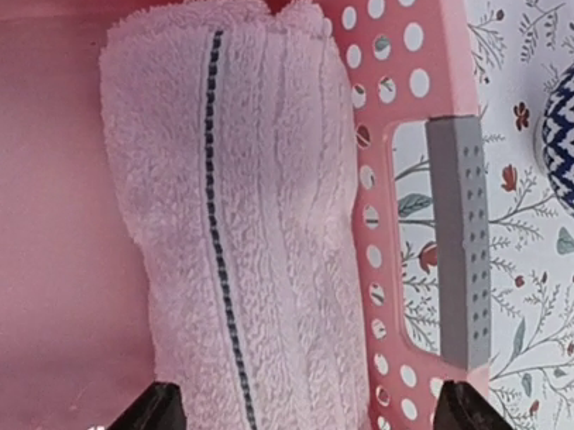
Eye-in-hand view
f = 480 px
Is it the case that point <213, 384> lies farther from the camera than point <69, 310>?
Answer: No.
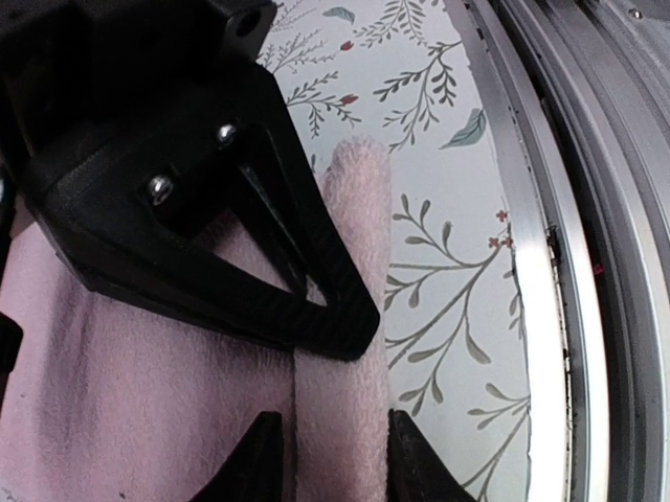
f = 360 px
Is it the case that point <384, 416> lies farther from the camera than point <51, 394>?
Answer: No.
